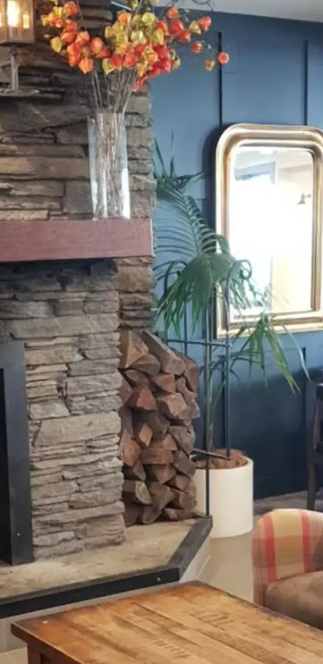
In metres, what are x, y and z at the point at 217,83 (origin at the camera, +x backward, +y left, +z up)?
(-5.40, -0.26, 1.15)

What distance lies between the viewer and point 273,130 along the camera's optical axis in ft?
18.3

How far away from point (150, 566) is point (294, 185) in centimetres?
241

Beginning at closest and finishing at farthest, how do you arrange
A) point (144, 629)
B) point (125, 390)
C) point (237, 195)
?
point (144, 629)
point (125, 390)
point (237, 195)

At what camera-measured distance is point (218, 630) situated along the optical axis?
258 cm

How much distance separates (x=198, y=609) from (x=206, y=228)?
9.38 ft

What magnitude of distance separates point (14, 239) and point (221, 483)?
177 centimetres

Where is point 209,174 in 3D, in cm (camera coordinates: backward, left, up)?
(-542, -22, 73)

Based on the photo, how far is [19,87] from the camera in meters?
3.92

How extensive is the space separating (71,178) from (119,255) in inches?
14.4

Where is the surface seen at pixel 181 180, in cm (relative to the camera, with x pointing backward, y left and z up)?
(-513, -9, 67)

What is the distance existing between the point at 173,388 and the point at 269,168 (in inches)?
57.5

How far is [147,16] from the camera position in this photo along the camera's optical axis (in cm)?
391

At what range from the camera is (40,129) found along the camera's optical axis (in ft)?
13.2

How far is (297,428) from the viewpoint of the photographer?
586cm

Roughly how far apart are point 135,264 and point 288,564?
200 cm

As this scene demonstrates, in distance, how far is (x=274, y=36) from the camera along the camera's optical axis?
563 centimetres

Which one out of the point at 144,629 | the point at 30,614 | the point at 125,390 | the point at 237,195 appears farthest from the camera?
the point at 237,195

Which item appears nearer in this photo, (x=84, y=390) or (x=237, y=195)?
(x=84, y=390)

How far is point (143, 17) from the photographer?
391cm

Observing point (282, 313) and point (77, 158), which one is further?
point (282, 313)

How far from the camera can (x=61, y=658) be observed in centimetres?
248
